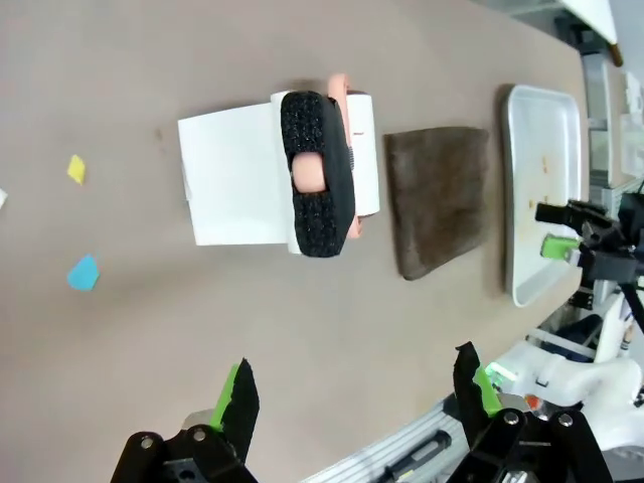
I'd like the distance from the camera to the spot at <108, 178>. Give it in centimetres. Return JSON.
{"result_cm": 24.5}
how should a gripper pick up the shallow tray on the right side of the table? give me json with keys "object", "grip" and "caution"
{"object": "shallow tray", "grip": "pinch the raised rim on one side", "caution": "keep it level so the bits inside don't slide out"}
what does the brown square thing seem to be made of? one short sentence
it looks like soft fabric or leather.
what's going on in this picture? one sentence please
a robot's black and green gripper fingers hang over a beige table holding a bristly black item on a white folded sheet, a brown cloth-like square, a pale tray and a few small colored scraps, with more robot gear off to the right.
